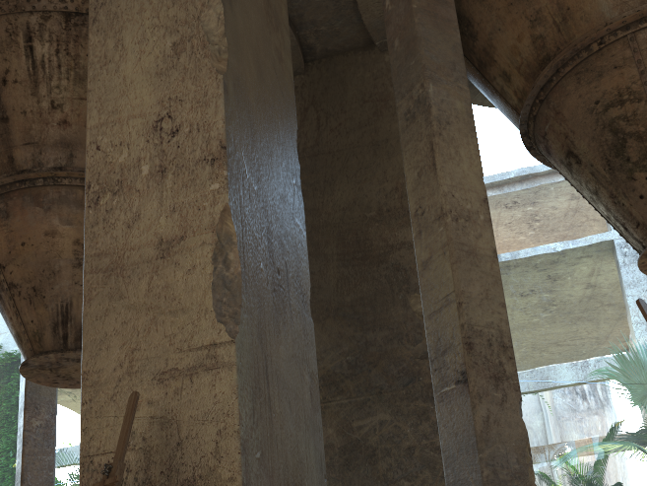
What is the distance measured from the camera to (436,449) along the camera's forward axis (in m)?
6.27

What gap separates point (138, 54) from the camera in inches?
150

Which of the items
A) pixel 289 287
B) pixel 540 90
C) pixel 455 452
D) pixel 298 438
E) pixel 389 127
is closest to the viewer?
pixel 298 438

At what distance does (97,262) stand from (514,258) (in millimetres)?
42213

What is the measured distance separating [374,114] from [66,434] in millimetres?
16233

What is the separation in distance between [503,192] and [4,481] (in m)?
28.6

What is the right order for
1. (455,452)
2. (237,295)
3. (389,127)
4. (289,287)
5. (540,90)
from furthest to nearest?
1. (389,127)
2. (540,90)
3. (455,452)
4. (289,287)
5. (237,295)

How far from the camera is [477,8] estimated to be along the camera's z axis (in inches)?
255

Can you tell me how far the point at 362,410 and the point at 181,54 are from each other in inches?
140

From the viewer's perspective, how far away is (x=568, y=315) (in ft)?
152

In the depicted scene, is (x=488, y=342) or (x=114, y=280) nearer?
(x=114, y=280)

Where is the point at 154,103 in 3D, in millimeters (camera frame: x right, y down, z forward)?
(-701, -570, 3663)

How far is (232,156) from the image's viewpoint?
3.52m

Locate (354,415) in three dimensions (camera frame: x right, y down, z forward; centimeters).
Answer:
(23, 131, 651)

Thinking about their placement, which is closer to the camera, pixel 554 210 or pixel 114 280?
pixel 114 280

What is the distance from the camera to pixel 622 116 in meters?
5.76

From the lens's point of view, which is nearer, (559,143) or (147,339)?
(147,339)

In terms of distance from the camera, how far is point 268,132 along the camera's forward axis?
4149 mm

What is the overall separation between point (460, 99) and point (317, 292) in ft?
7.99

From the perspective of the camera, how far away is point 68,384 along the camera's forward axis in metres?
7.08

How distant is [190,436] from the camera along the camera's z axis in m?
2.95

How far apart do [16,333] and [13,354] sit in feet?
124

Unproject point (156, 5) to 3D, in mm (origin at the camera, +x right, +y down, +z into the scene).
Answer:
(-728, -1018, 3902)
